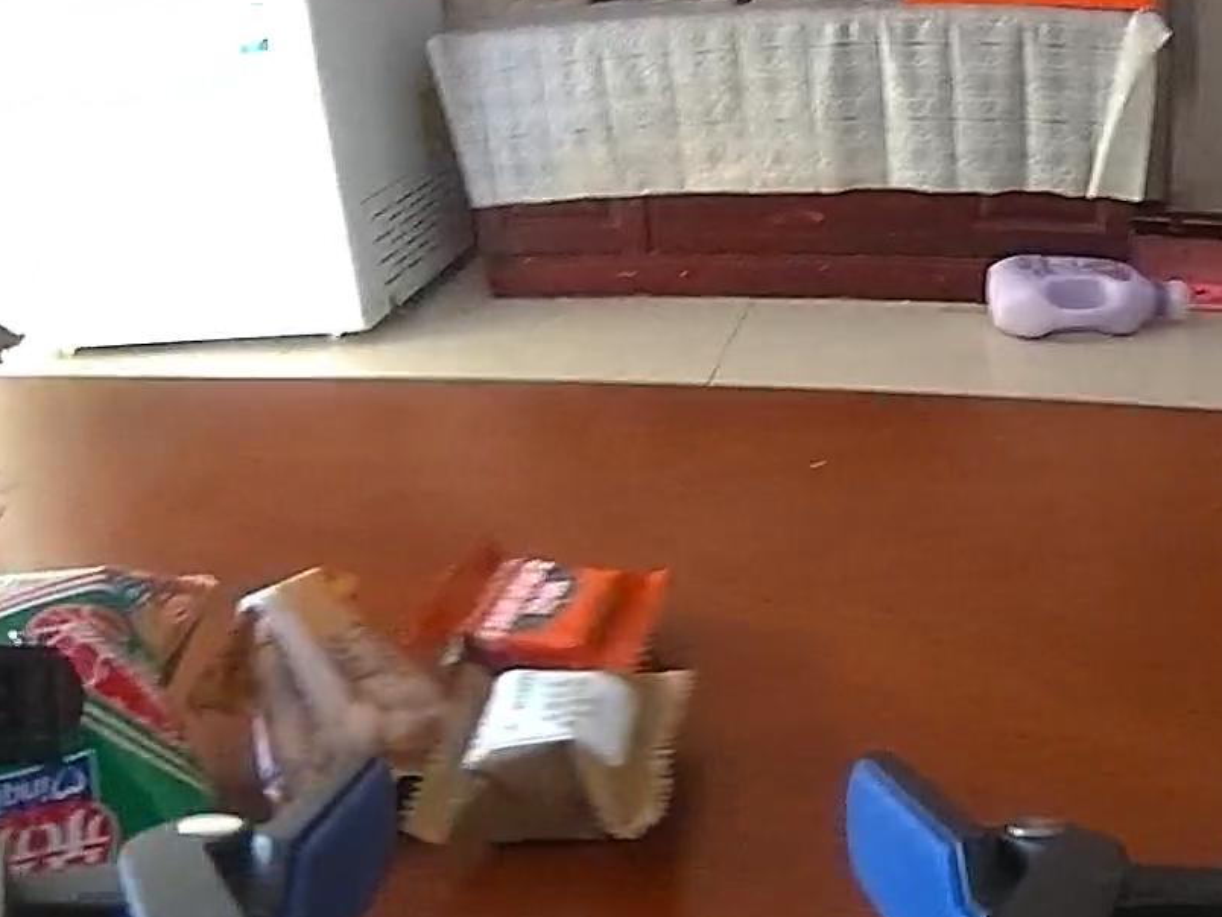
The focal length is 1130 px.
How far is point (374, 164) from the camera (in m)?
1.929
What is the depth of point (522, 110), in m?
1.897
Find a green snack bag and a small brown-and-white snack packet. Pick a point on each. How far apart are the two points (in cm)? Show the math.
Green snack bag: at (143, 639), depth ~ 27.0 cm
Small brown-and-white snack packet: at (547, 756), depth ~ 25.6 cm
Difference in the image plane ~ 10.9 cm
Depth difference = 27.0 - 25.6 = 1.4 cm
Total distance = sqrt(difference in the image plane**2 + depth difference**2) = sqrt(10.9**2 + 1.4**2) = 11.0 cm
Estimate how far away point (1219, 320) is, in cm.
169.1
